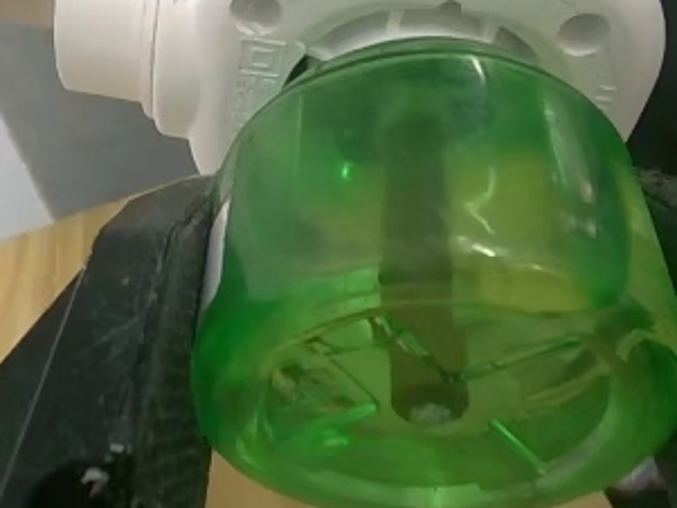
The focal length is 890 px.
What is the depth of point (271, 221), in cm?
7.5
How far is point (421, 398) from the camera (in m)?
0.075
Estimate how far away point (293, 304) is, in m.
0.068
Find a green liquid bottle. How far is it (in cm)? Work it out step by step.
Location: (441, 333)
Endpoints: (208, 280), (669, 280)
Size in the image = 669 - 208 = 461 px
True size ≈ 3.9 cm
Depth = focal length * true size / size in the image = 890 * 3.9 / 461 = 7.5 cm
